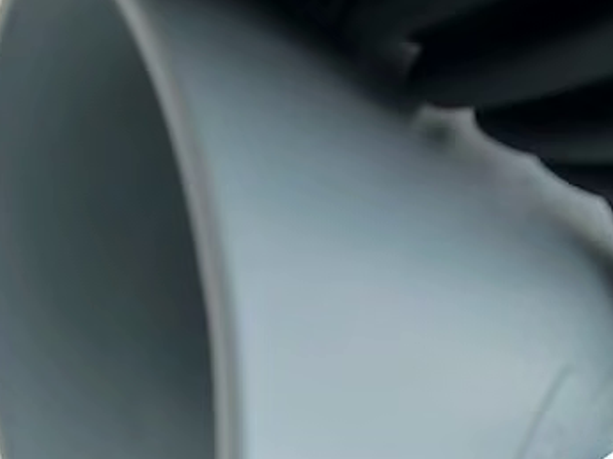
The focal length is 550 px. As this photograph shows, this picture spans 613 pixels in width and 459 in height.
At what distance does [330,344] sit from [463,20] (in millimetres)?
38

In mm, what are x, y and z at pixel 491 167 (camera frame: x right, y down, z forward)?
(26, -8, 80)

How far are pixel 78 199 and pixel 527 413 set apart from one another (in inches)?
3.45

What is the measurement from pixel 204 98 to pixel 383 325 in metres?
0.031

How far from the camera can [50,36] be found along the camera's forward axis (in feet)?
0.275

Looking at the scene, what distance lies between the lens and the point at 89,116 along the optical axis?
0.322 ft

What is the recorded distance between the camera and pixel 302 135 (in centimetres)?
6.2

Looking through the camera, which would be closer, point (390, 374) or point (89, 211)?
point (390, 374)

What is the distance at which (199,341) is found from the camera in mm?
114

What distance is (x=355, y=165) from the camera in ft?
0.212

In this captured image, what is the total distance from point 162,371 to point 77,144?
0.048 m

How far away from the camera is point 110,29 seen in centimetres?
8.4

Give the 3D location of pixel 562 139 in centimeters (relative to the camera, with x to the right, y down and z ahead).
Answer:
(2.9, -1.0, 6.6)

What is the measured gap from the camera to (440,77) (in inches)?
2.69

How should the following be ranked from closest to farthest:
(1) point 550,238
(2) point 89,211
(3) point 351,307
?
(3) point 351,307
(1) point 550,238
(2) point 89,211

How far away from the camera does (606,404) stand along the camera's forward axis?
0.311 ft

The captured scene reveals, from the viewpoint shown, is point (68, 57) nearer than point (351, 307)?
No

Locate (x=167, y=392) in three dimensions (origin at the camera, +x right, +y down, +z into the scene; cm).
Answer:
(-2.9, 3.4, 11.2)

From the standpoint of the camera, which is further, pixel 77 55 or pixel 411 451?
pixel 77 55

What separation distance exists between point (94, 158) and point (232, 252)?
0.062 meters

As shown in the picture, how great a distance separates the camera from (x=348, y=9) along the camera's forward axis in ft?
0.224

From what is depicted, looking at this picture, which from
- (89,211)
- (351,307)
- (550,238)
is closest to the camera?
(351,307)

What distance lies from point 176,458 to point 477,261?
7.2 centimetres
